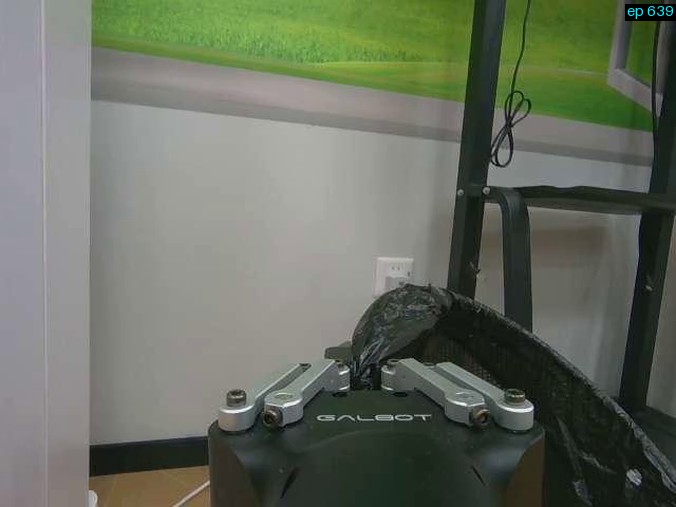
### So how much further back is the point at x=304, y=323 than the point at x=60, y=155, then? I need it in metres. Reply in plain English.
Something like 0.442m.

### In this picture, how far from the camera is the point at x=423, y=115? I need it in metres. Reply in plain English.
The depth is 0.877m.

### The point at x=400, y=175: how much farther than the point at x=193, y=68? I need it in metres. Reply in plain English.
I'd say 0.136m.

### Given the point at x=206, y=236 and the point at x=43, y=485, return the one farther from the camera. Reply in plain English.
The point at x=206, y=236 is further away.

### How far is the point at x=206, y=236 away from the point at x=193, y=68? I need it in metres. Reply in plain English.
Looks like 0.304m.

